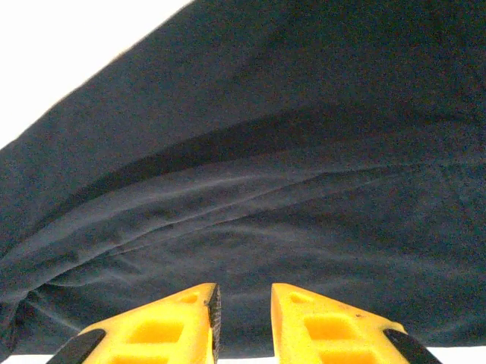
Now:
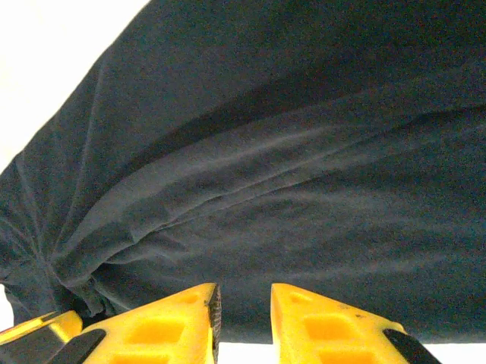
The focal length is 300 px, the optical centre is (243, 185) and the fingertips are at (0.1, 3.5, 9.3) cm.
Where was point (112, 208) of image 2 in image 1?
[64, 228]
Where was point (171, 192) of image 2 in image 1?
[124, 218]
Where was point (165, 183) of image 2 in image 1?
[119, 209]
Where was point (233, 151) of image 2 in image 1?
[181, 187]
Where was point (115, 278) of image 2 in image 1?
[62, 299]
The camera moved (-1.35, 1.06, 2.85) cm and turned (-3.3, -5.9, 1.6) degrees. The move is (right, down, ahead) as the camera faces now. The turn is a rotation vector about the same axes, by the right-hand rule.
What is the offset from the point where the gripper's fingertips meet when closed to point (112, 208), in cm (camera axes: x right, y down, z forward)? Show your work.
Same point in image 1: (64, 228)
Lens distortion: small
With the camera's turn undone = (64, 228) rotated by (3.3, 5.9, -1.6) degrees = (106, 213)
Shift in x = 106 − 112 = -6 px, too small to triangulate
Depth ≈ 23.5 cm
Right of the camera = (x − centre x) × depth / focal length = (112 − 243) × 23.5 / 300 = -10.3 cm
Down from the camera = (y − centre y) × depth / focal length = (208 − 185) × 23.5 / 300 = 1.8 cm
From the fingertips = (right, down, depth) − fingertips = (-10.3, 1.8, 23.5) − (0.1, 3.5, 9.3) = (-10.4, -1.7, 14.2) cm
Between the fingers? no
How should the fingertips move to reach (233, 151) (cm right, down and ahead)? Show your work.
Same point in image 1: (181, 187)
Lens distortion: small
With the camera's turn undone = (181, 187) rotated by (3.3, 5.9, -1.6) degrees = (212, 171)
Shift in x = 212 − 233 = -21 px
Pixels from centre = 212 − 243 = -31 px
Depth = (focal length × move right − pixels from centre × move ahead) / shift = (300 × (-1.35) − (-31) × 2.85) / (-21) = (-405 − (-88.35)) / (-21) = -316.65 / (-21) = 15.1 cm
Right of the camera = (x − centre x) × depth / focal length = (233 − 243) × 15.1 / 300 = -0.5 cm
Down from the camera = (y − centre y) × depth / focal length = (151 − 185) × 15.1 / 300 = -1.7 cm
From the fingertips = (right, down, depth) − fingertips = (-0.5, -1.7, 15.1) − (0.1, 3.5, 9.3) = (-0.6, -5.2, 5.8) cm
Between the fingers? no
